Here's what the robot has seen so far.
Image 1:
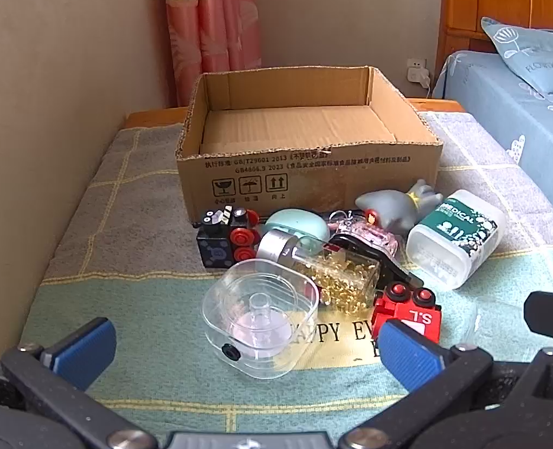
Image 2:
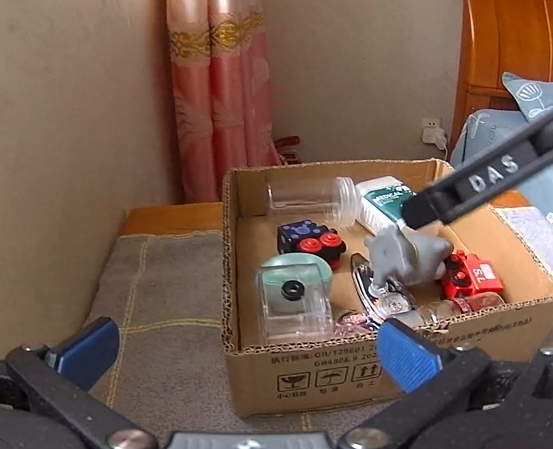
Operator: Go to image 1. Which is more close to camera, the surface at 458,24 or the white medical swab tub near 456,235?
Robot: The white medical swab tub near 456,235
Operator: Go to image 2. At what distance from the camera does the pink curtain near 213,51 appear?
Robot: 65.5 centimeters
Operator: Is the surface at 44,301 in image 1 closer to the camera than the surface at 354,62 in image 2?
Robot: Yes
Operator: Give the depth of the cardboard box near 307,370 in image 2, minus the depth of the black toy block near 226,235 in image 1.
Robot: -9.7 centimeters
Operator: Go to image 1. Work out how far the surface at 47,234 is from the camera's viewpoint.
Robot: 36.5 centimeters
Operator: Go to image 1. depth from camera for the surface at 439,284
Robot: 33.2 centimeters
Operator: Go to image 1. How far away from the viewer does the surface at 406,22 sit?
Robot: 140.9 centimeters
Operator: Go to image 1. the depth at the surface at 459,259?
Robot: 30.5 centimeters
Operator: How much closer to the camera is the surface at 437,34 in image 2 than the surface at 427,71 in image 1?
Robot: 22.6 centimeters
